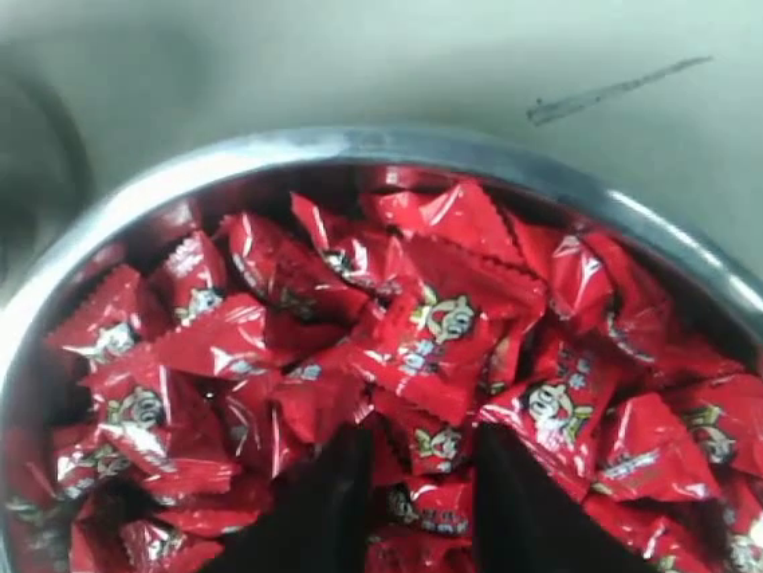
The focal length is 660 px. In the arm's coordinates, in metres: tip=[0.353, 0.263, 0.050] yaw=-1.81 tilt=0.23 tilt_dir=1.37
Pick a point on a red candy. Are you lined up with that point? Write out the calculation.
Red candy: pixel (734, 422)
Going straight down, the gripper lands at: (459, 373)
Gap right in the image ≈ 0.062 m
Gap up in the image ≈ -0.005 m
Image right, in the arm's axes = (cos(yaw), sin(yaw)) = (cos(-1.81), sin(-1.81)) = (-0.237, -0.972)
Image up, in the arm's axes = (-sin(yaw), cos(yaw)) = (0.972, -0.237)
Move = gap right × image right + gap up × image up = 0.062 × (-0.237, -0.972) + (-0.005) × (0.972, -0.237) = (-0.020, -0.059) m
Goal = tip + move = (0.353, 0.263) + (-0.020, -0.059) = (0.333, 0.204) m
Distance to move = √((-0.020)² + (-0.059)²) = 0.062 m
Lined up (within 0.02 m)? 0.062 ≥ 0.02, so no
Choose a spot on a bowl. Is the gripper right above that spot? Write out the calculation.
Bowl: pixel (319, 160)
Going straight down, the gripper lands at: (459, 373)
Gap right in the image ≈ -0.030 m
Gap up in the image ≈ 0.049 m
Image right, in the arm's axes = (cos(yaw), sin(yaw)) = (cos(-1.81), sin(-1.81)) = (-0.237, -0.972)
Image up, in the arm's axes = (-sin(yaw), cos(yaw)) = (0.972, -0.237)
Move = gap right × image right + gap up × image up = -0.030 × (-0.237, -0.972) + 0.049 × (0.972, -0.237) = (0.055, 0.018) m
Goal = tip + move = (0.353, 0.263) + (0.055, 0.018) = (0.408, 0.281) m
Distance to move = √(0.055² + 0.018²) = 0.058 m
Lined up (within 0.02 m)? 0.058 ≥ 0.02, so no
